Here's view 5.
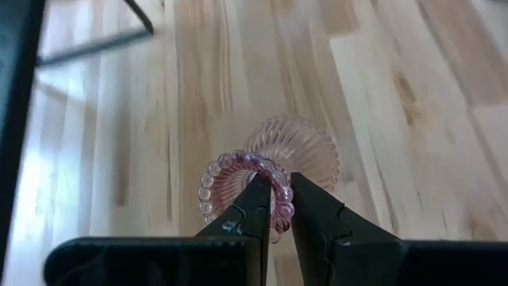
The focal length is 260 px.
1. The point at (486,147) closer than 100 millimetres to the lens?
no
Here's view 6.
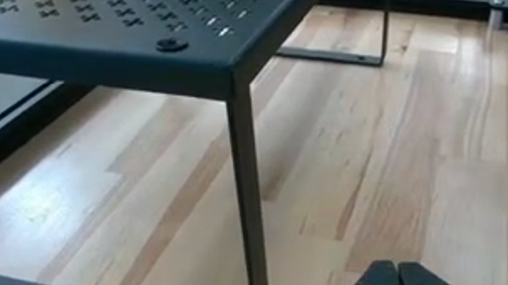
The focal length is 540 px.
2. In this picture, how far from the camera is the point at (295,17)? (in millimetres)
roughly 212 millimetres
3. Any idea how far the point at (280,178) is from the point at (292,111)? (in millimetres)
roughly 88 millimetres
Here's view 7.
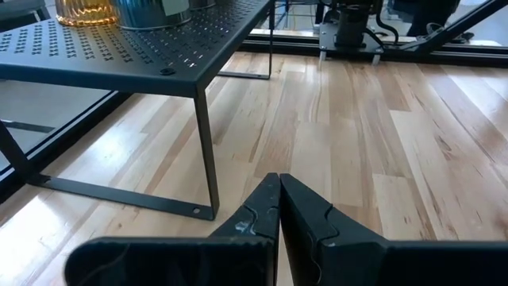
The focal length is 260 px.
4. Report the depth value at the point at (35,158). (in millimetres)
roughly 284 millimetres
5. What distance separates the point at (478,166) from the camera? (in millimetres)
roughly 296 millimetres
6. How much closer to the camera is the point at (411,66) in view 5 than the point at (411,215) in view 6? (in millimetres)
116 millimetres
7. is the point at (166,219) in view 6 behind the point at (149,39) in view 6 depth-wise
yes
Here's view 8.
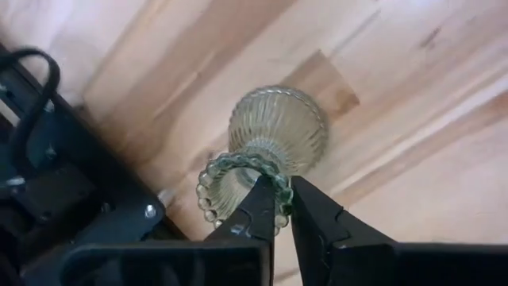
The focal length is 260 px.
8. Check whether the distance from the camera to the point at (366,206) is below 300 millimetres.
yes
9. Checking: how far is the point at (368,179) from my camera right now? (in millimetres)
roughly 198 millimetres
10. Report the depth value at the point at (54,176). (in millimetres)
roughly 180 millimetres
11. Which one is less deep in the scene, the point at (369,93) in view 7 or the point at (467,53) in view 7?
the point at (369,93) in view 7
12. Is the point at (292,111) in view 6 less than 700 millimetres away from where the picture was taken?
yes
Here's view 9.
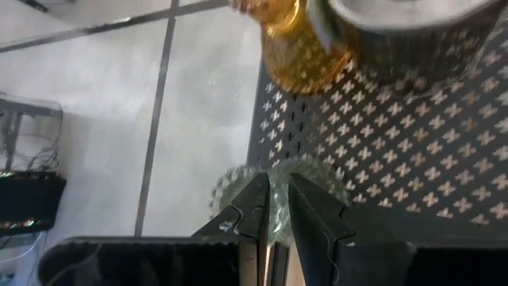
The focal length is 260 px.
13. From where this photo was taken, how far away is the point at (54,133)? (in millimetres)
roughly 2133 millimetres
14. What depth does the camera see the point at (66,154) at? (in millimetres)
roughly 2103 millimetres
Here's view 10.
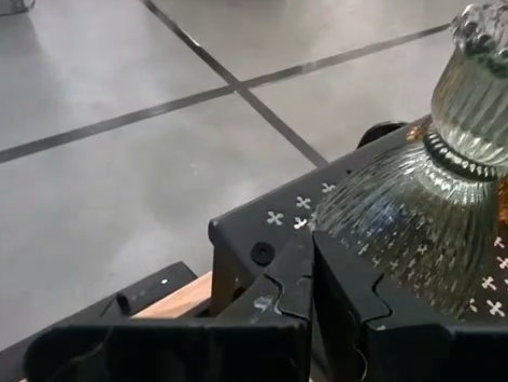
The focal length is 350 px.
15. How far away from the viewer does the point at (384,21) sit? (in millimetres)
roughly 2663 millimetres
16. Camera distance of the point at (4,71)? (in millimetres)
roughly 1802 millimetres
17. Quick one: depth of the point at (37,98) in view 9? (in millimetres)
roughly 2349 millimetres
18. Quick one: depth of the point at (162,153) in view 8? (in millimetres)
roughly 203 millimetres
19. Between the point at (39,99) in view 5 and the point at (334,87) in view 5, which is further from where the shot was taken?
the point at (39,99) in view 5
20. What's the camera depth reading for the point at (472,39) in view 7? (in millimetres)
roughly 600 millimetres
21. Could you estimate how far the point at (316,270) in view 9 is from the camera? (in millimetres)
roughly 72 millimetres
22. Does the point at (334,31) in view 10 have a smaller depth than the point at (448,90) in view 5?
no
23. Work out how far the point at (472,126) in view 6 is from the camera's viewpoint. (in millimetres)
roughly 385 millimetres
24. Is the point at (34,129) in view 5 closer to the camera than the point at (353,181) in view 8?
no
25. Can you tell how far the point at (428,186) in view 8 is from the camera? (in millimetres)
roughly 196 millimetres
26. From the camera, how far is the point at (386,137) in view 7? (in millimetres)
roughly 341 millimetres
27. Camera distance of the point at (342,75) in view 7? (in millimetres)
roughly 491 millimetres
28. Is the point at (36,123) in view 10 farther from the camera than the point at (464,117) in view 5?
yes
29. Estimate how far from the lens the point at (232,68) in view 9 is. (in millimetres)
roughly 1452 millimetres
